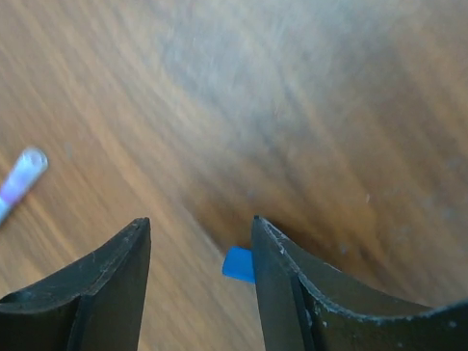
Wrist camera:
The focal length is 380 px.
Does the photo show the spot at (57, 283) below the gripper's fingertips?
Yes.

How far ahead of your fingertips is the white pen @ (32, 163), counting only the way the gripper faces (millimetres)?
Estimated 54 mm.

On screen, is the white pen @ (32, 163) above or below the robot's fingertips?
In the picture, the white pen @ (32, 163) is above the robot's fingertips.

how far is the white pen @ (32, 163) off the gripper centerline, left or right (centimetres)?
9.1 cm left, roughly.

